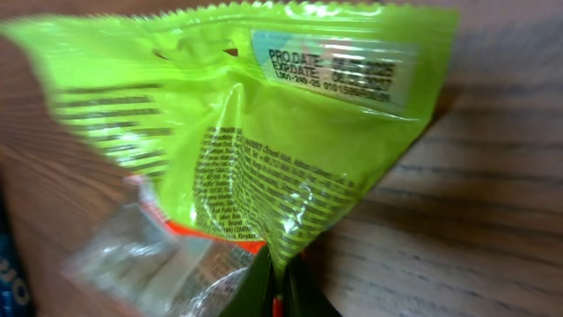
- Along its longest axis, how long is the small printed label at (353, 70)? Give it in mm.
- 62mm
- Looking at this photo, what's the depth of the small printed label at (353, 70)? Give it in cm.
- 10.6cm
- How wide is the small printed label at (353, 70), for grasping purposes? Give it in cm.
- 2.2cm
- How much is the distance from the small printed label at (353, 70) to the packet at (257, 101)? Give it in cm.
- 4.4cm
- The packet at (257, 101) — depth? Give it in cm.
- 12.9cm
